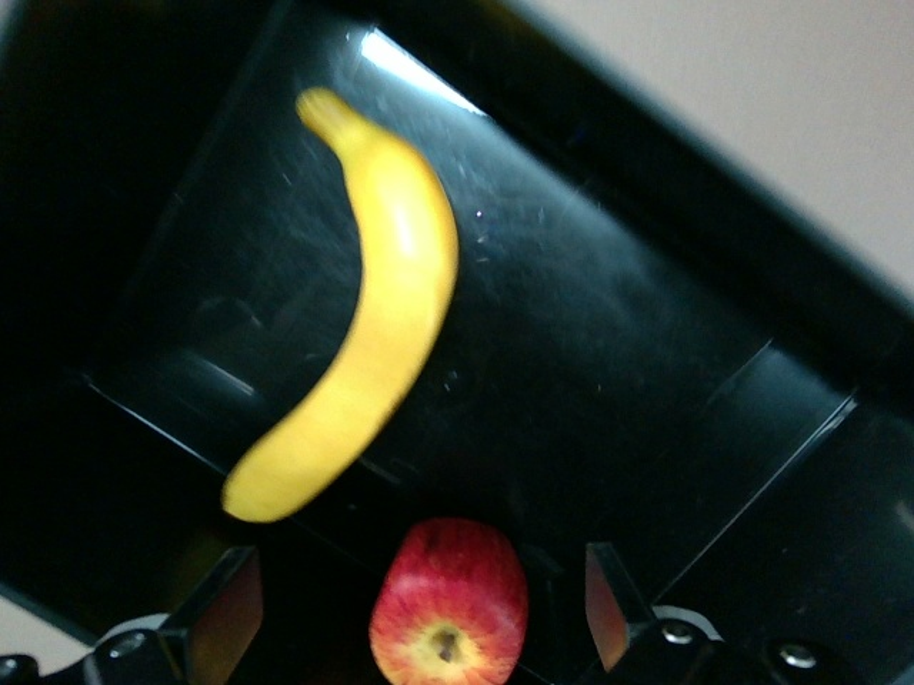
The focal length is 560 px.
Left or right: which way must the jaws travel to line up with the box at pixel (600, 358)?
Right.
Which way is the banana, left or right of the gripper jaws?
Left.
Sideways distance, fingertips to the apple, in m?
Right 0.006 metres.
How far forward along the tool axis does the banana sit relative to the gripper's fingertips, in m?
0.057 metres.
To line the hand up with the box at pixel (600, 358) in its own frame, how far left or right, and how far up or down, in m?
Right 0.072 metres, up 0.050 metres.
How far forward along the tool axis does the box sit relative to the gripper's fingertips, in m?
0.088 metres.
